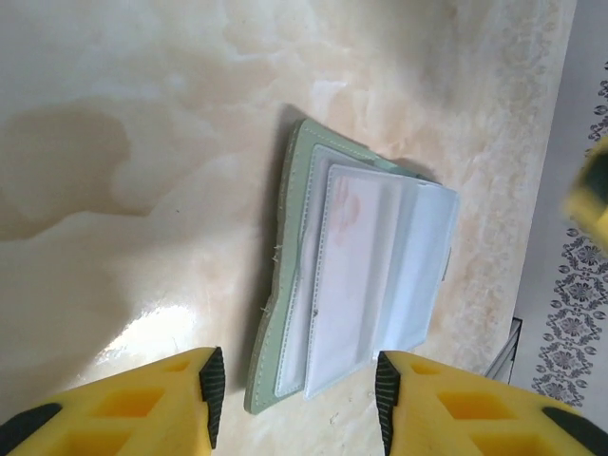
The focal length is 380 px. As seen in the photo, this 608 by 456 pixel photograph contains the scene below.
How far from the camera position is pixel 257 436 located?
0.496ft

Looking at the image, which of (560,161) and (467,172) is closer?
(467,172)

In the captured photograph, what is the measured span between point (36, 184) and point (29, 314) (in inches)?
1.13

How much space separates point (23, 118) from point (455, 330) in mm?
349

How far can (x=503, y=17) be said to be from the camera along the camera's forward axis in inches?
10.71

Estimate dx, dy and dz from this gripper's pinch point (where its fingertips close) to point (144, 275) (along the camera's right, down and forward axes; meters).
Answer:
(-0.042, -0.022, 0.007)

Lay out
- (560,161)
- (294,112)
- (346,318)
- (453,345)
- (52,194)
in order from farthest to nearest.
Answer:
(560,161) > (453,345) > (346,318) > (294,112) > (52,194)

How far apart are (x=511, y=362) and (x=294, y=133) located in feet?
2.24

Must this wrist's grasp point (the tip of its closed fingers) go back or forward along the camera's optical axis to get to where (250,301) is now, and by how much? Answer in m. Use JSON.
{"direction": "forward", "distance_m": 0.038}

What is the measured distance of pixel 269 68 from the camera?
118mm

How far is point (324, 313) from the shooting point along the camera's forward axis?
15.0 centimetres

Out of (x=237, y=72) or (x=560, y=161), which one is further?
(x=560, y=161)

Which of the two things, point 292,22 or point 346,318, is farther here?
point 346,318

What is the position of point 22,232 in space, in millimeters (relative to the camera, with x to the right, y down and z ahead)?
(-58, 0, 78)

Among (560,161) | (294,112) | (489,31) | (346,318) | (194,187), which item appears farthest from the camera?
(560,161)

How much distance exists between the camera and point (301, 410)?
0.564ft

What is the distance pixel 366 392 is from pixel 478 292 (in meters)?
0.21

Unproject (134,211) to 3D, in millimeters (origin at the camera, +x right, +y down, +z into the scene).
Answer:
(-42, -5, 95)

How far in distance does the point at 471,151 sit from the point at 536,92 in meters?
0.20

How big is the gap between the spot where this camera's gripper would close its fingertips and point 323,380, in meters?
0.07

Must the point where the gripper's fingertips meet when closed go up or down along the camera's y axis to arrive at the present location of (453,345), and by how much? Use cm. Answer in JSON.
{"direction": "down", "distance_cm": 7.2}

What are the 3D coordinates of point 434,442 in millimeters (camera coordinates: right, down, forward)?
(21, 33, 57)

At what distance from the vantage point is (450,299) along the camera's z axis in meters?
0.31

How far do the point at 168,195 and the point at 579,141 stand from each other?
643 millimetres

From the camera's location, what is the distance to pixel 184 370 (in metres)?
0.08

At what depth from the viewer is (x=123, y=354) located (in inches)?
3.94

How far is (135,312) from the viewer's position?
100mm
